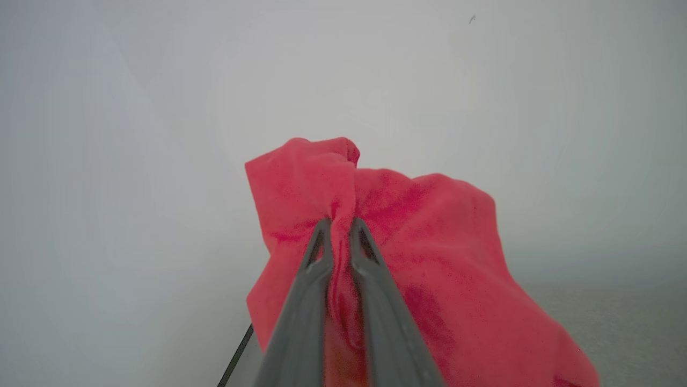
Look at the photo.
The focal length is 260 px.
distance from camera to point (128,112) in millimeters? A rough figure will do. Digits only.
453
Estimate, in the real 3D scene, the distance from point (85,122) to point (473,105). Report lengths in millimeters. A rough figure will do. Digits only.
590
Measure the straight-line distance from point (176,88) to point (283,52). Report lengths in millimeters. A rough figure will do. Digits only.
254
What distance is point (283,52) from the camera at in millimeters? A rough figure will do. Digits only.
411
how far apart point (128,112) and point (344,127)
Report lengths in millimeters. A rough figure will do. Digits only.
381
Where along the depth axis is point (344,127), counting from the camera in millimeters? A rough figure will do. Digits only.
443
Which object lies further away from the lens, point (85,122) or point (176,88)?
point (176,88)
